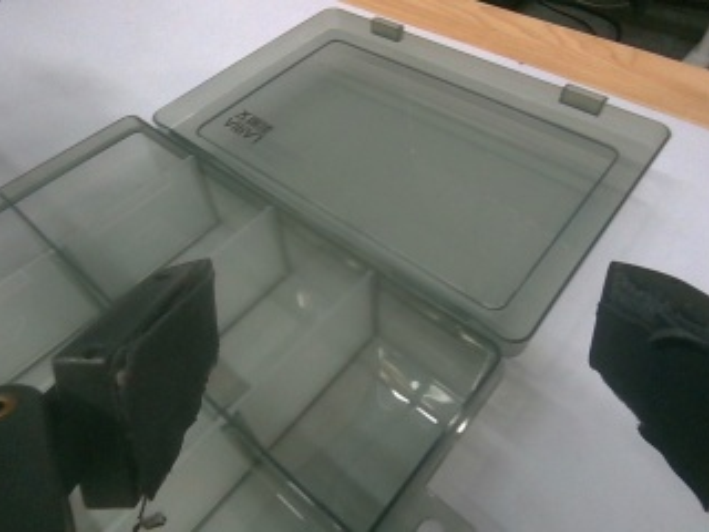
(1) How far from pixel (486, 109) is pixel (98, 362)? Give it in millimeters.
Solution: approx 256 mm
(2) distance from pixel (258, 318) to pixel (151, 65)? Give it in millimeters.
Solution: Around 226 mm, point to point.
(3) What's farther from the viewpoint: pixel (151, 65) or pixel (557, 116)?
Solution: The farther one is pixel (151, 65).
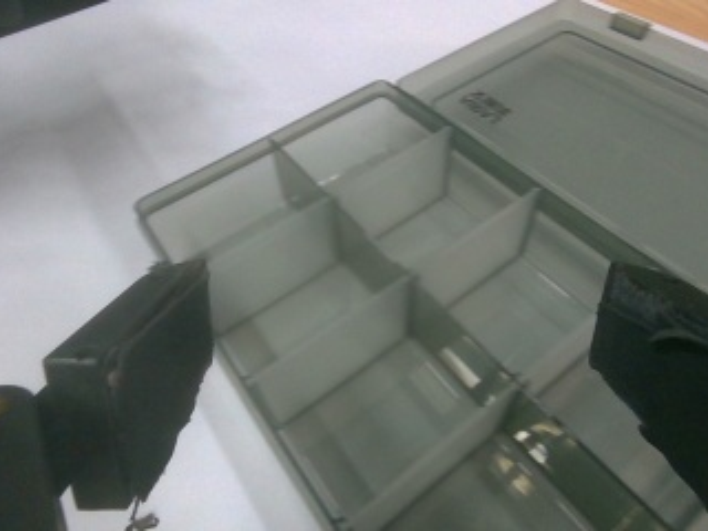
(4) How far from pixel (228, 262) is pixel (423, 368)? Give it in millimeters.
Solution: approx 83 mm
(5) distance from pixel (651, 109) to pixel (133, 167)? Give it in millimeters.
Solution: Around 289 mm, point to point.
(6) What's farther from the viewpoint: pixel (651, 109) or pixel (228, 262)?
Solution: The farther one is pixel (651, 109).
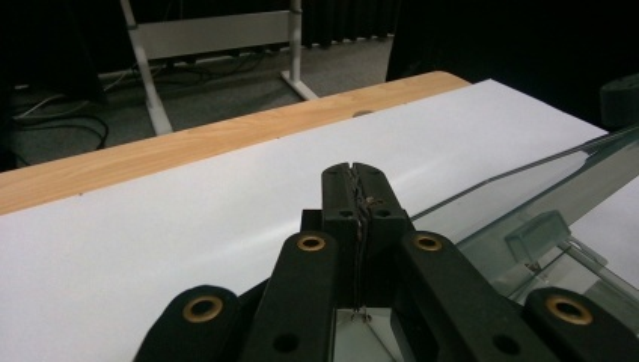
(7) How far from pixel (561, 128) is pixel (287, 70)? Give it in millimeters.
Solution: approx 1801 mm
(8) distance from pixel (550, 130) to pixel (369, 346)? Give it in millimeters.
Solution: Around 396 mm, point to point.
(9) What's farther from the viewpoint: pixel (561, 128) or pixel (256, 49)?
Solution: The farther one is pixel (256, 49).
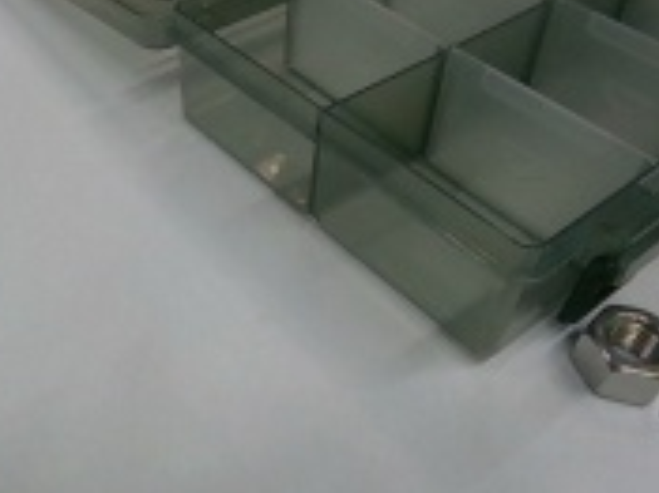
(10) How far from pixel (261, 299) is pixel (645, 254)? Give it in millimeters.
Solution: approx 94 mm
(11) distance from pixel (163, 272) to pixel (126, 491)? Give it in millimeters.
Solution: Around 64 mm, point to point.
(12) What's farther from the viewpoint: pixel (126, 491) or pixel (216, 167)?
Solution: The farther one is pixel (216, 167).
